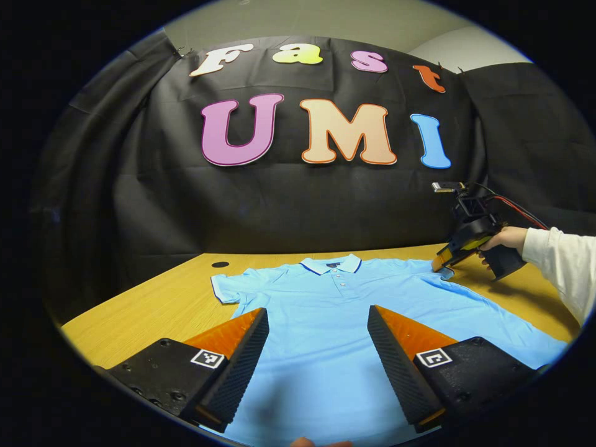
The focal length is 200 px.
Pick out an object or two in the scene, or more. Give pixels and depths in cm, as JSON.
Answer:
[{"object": "shirt", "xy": [320, 310], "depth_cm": 26.9}, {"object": "table", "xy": [171, 304], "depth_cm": 27.5}]

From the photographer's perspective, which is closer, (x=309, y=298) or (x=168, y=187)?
(x=309, y=298)

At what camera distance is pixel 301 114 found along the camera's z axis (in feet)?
2.026

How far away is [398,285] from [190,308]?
1.246 ft

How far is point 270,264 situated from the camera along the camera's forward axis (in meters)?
0.567

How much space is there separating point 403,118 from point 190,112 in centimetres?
87.3

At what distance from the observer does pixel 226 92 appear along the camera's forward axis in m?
0.612

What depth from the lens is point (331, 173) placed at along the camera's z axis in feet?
2.069

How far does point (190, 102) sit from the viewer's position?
2.009ft

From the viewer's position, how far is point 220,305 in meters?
0.295

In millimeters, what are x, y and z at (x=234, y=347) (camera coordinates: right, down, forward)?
(-37, 76, 84)

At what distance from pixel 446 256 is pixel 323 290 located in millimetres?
266

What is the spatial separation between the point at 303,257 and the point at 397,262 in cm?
29.0

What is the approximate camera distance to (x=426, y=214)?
0.633 metres

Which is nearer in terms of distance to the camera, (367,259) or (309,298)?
(309,298)

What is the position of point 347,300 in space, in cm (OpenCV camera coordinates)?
(8.0, 14.7, 30.3)

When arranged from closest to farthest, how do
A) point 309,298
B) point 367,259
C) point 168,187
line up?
point 309,298, point 367,259, point 168,187

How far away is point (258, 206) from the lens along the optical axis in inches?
25.49
